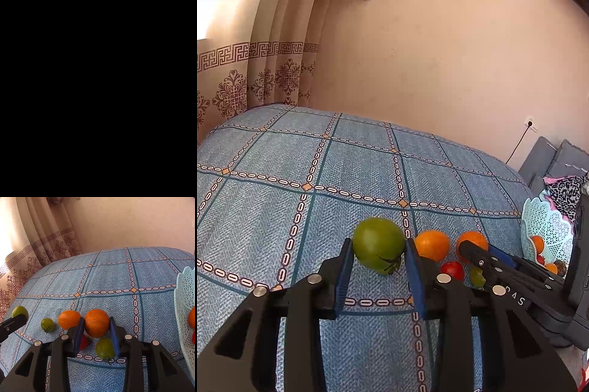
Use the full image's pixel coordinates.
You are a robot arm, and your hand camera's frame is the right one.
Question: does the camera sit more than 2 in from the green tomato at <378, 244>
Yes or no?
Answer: yes

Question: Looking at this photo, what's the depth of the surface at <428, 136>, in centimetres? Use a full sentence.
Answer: In this image, the depth of the surface at <428, 136> is roughly 48.9 cm.

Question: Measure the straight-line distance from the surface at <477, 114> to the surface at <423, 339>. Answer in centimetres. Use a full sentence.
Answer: The direct distance between the surface at <477, 114> and the surface at <423, 339> works out to 128.0 cm.

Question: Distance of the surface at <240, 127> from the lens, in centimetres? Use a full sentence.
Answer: In this image, the depth of the surface at <240, 127> is roughly 25.1 cm.

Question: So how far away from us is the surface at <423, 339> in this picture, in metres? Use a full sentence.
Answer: The z-distance from the camera to the surface at <423, 339> is 0.136 m.

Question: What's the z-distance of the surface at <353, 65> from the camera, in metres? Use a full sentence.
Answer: The distance between the lens and the surface at <353, 65> is 0.826 m.

